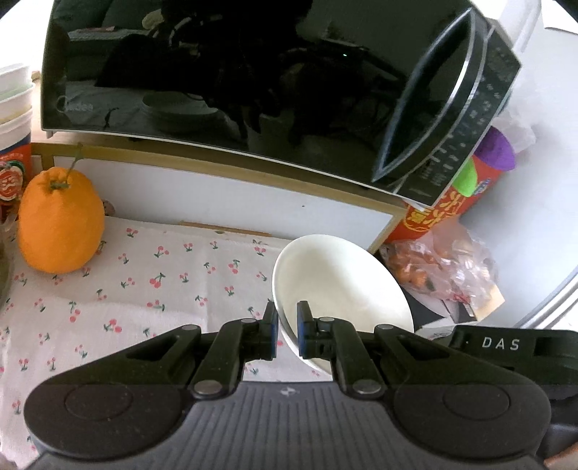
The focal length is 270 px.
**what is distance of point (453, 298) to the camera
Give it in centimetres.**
49.7 centimetres

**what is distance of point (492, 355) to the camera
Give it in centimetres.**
9.1 centimetres

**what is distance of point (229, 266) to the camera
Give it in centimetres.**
29.1 centimetres

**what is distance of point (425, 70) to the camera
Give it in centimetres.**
19.3 centimetres

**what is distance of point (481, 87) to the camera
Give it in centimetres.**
19.1 centimetres

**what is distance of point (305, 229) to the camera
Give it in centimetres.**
36.7 centimetres

